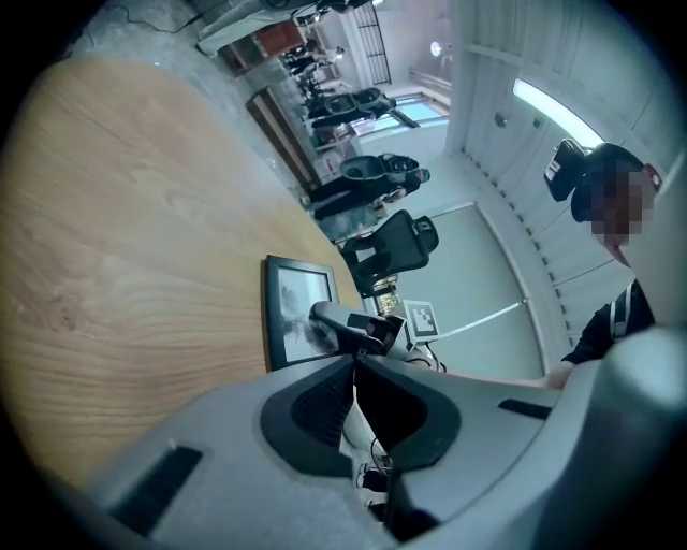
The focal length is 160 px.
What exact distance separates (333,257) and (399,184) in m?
1.444

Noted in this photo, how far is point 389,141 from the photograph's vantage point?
8.713 ft

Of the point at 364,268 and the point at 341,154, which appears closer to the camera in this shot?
the point at 364,268

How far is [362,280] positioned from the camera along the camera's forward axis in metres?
1.313

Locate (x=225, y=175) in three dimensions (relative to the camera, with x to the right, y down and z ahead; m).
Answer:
(-0.160, -0.133, 0.165)

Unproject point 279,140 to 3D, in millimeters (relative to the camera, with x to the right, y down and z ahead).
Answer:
(-679, -1373, 1290)

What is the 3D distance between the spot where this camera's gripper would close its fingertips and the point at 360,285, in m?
1.232

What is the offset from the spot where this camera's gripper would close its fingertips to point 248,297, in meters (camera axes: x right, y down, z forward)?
(-0.122, -0.029, 0.061)

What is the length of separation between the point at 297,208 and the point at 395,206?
88.16 inches

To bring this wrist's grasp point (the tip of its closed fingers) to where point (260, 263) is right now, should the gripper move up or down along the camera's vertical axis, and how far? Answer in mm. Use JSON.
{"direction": "up", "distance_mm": 70}

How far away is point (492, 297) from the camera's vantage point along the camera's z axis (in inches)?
66.34

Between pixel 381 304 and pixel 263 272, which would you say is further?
pixel 381 304

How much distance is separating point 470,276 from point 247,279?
2412 millimetres

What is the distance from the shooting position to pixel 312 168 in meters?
1.982

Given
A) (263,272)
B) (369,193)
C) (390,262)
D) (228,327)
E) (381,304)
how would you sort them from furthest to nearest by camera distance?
(381,304) > (369,193) > (390,262) > (263,272) > (228,327)

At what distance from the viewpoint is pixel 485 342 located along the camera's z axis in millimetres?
1579

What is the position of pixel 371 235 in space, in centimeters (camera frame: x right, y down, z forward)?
(20.7, -33.4, 131.7)

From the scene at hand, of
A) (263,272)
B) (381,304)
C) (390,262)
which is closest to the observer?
(263,272)

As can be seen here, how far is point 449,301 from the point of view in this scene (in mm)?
1854

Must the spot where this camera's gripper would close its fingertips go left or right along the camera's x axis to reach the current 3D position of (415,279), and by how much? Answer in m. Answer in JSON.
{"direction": "right", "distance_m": 0.897}

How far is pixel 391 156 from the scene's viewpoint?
1.449 m

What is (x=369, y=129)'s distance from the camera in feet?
10.385

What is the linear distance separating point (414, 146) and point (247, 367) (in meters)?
3.736

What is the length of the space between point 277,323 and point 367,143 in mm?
3803

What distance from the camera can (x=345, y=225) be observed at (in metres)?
2.045

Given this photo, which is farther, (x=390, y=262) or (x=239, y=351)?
(x=390, y=262)

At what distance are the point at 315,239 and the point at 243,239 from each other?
0.267m
